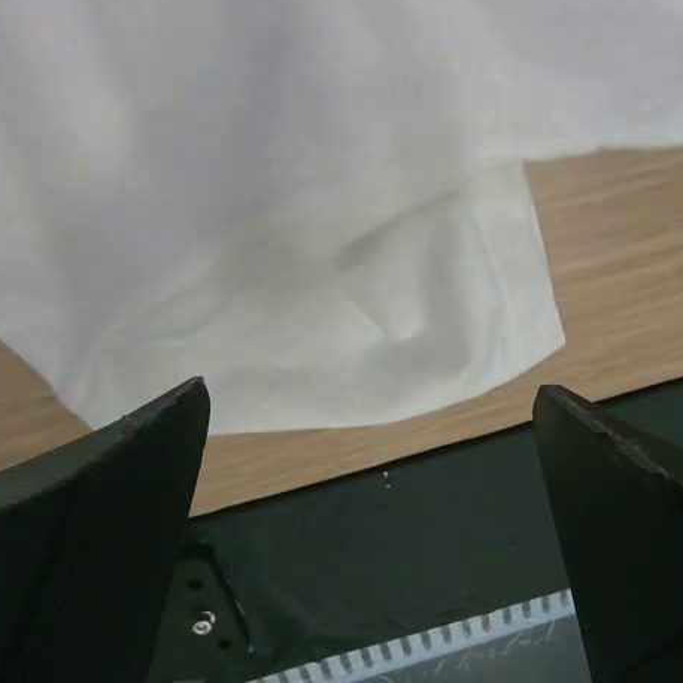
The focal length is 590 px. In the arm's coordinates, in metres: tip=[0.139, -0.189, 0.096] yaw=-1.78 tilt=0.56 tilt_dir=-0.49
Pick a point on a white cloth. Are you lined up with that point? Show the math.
White cloth: pixel (243, 176)
Going straight down, the gripper lands at: (340, 301)
Gap right in the image ≈ -0.033 m
Gap up in the image ≈ 0.048 m
Image right, in the arm's axes = (cos(yaw), sin(yaw)) = (cos(-1.78), sin(-1.78)) = (-0.208, -0.978)
Image up, in the arm's axes = (-sin(yaw), cos(yaw)) = (0.978, -0.208)
Move = gap right × image right + gap up × image up = -0.033 × (-0.208, -0.978) + 0.048 × (0.978, -0.208) = (0.054, 0.022) m
Target = tip + move = (0.139, -0.189) + (0.054, 0.022) = (0.193, -0.167) m
Distance to move = √(0.054² + 0.022²) = 0.058 m
Lined up (within 0.02 m)? 0.058 ≥ 0.02, so no
